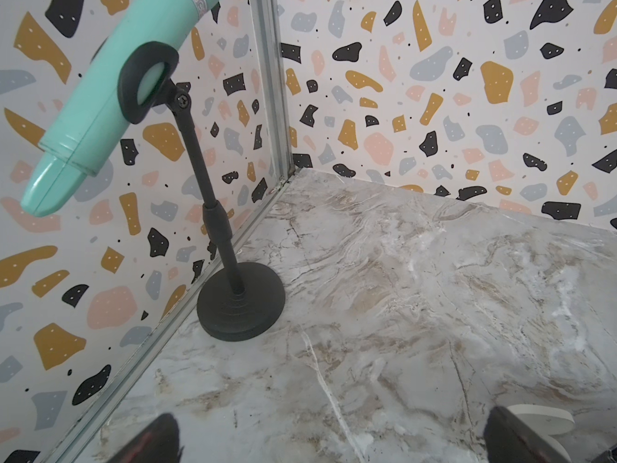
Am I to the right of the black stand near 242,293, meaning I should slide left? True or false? true
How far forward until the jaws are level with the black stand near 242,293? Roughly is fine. Roughly 11 in ahead of the tips.
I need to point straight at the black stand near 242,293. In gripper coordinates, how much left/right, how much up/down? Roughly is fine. You'd move 5 in to the left and 6 in down.
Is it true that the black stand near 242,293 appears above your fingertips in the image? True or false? True.
